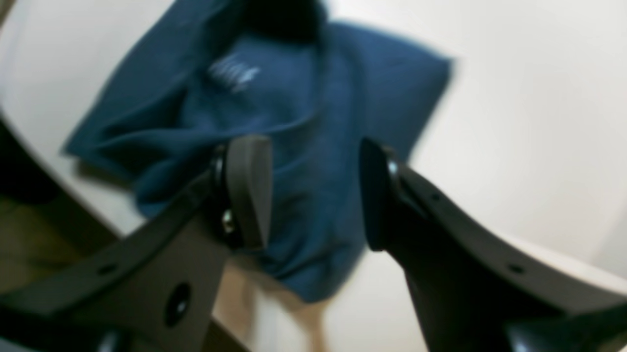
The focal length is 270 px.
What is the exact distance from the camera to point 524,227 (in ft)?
0.823

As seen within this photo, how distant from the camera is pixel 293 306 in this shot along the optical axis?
0.717 feet

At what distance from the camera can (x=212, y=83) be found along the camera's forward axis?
0.188 metres

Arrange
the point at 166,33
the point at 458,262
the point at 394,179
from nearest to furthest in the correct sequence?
the point at 458,262, the point at 394,179, the point at 166,33

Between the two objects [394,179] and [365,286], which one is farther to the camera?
[365,286]

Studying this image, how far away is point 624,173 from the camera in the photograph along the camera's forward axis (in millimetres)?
269

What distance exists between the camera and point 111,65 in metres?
0.181

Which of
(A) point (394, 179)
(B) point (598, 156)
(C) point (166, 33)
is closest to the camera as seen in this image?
(A) point (394, 179)

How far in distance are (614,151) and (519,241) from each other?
141 mm

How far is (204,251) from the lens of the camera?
7.9 cm

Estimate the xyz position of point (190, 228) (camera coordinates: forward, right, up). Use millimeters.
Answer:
(71, -33, -14)

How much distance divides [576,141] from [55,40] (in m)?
0.435

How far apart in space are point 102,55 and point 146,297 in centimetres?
19.7

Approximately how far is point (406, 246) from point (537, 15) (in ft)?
0.940

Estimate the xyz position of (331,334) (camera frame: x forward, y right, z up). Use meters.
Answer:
(0.225, 0.014, -0.133)

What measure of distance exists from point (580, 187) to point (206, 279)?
344mm

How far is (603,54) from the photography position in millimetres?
256

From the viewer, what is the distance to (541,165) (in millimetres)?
249

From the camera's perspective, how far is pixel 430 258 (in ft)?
0.234

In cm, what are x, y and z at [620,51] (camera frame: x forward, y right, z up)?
(26.0, 30.5, 12.5)

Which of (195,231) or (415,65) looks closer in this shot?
(195,231)

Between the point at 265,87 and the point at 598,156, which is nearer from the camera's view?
the point at 265,87

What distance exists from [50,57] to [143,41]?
0.062 metres
